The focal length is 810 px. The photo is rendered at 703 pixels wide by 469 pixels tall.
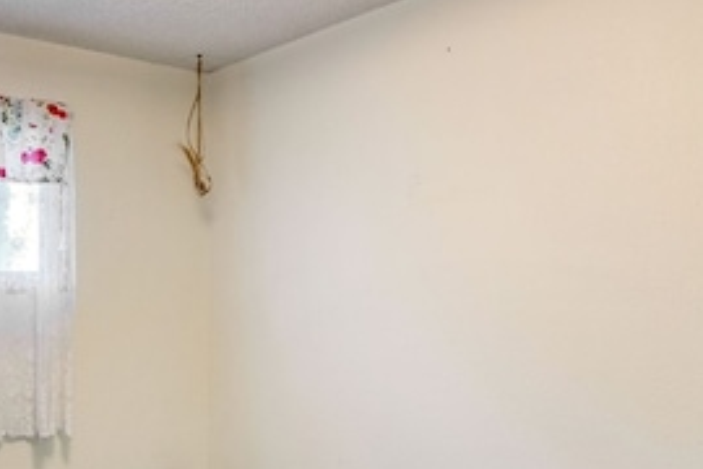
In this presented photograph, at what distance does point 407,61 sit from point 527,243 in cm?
98

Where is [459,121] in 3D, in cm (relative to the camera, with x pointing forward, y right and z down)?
(349, 41, -45)

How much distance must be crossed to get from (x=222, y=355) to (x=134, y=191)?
1.03 meters

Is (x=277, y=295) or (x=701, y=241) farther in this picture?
(x=277, y=295)

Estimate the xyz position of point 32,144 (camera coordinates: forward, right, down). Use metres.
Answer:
(3.77, -1.54, -0.44)

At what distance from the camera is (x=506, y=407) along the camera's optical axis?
3245 mm

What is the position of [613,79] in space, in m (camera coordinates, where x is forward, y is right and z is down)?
(3.07, 0.86, -0.52)

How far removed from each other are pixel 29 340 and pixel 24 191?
728 millimetres

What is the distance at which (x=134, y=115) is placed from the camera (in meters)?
4.32

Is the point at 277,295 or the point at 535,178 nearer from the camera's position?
the point at 535,178

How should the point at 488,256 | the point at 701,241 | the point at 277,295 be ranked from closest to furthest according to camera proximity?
the point at 701,241, the point at 488,256, the point at 277,295

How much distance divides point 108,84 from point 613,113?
2.47 meters

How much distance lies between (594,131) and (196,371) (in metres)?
2.47

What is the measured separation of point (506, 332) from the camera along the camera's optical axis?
3276mm

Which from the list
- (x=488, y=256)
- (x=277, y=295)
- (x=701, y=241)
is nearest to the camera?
(x=701, y=241)

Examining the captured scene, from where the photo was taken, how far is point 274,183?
13.9ft

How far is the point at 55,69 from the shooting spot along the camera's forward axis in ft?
13.1

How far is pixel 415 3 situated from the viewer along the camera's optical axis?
12.0ft

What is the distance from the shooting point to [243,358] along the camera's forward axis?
4349mm

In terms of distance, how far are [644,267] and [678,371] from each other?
355mm

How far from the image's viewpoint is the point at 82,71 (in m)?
4.10

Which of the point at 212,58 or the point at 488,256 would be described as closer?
the point at 488,256

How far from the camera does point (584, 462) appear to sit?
3.03 m
